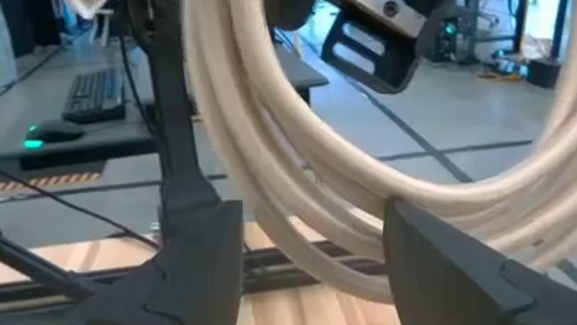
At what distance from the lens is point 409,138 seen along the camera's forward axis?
329.4 cm

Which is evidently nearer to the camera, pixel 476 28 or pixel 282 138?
pixel 282 138

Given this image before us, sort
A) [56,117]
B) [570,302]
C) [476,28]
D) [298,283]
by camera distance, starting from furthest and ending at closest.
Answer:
[476,28] → [56,117] → [298,283] → [570,302]

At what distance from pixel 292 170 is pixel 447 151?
10.259 feet

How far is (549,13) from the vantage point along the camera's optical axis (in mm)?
4201

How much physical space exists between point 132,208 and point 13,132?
1.578 m

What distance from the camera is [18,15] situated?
16.850ft

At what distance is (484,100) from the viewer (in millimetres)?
3904

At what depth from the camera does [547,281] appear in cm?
7.0

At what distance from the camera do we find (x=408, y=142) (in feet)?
10.651

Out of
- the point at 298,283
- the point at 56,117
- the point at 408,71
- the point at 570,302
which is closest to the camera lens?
the point at 570,302

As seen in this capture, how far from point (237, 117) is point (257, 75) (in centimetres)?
1.1

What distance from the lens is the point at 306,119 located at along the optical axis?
10.5 cm

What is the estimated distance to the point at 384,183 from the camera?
0.356ft

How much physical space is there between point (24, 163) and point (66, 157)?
0.291 feet

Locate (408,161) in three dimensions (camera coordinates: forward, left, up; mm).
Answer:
(2970, -742, 7)

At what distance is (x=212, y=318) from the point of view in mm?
72

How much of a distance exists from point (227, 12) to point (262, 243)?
684 millimetres

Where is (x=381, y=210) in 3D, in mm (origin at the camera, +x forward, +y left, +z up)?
(112, -22, -11)

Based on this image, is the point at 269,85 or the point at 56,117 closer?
the point at 269,85

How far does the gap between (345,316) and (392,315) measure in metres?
0.060

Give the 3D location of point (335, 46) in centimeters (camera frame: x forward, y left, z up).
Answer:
(19.0, -1.9, 4.7)

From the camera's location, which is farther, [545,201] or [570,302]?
[545,201]
